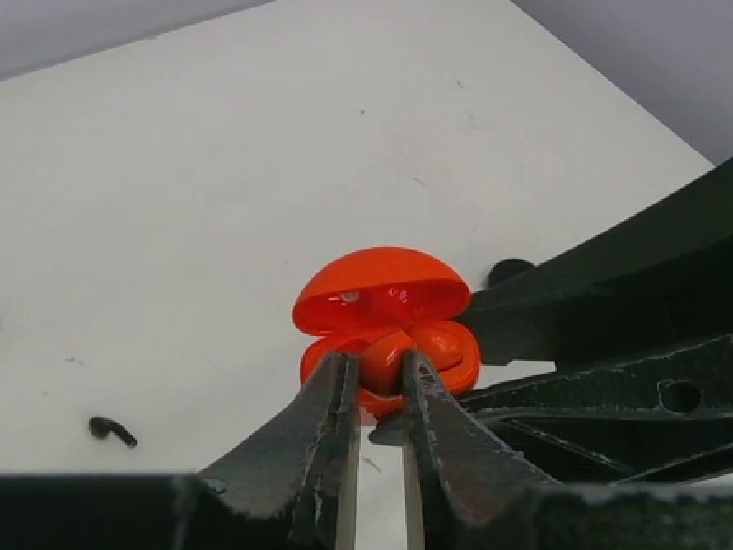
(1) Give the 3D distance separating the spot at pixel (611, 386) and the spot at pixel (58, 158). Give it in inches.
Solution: roughly 20.1 inches
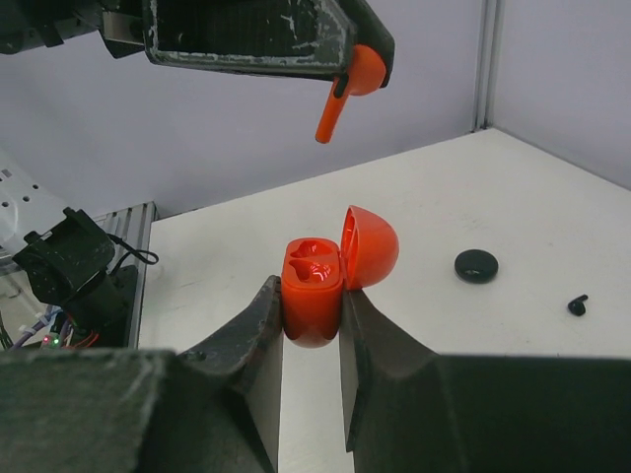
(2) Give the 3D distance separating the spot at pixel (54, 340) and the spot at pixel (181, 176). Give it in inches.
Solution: roughly 14.6 inches
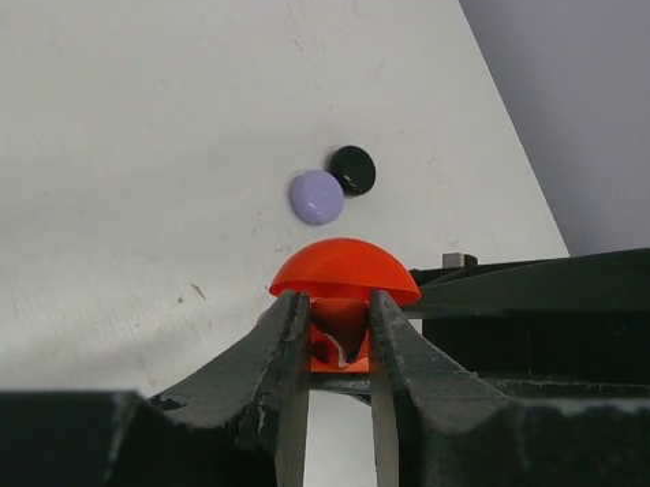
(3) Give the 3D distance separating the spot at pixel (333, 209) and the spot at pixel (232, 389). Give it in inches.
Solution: roughly 15.7 inches
